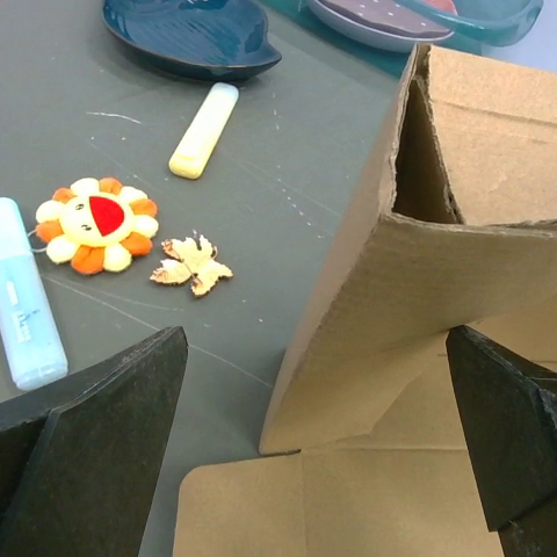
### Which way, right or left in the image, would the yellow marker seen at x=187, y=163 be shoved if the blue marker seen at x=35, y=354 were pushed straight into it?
right

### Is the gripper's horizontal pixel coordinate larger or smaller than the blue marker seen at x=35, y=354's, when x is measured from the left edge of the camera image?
larger

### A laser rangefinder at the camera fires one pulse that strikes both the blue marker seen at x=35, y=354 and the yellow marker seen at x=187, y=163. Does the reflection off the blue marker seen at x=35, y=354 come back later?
no

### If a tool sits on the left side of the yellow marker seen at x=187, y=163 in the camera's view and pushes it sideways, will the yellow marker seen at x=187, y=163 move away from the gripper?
no

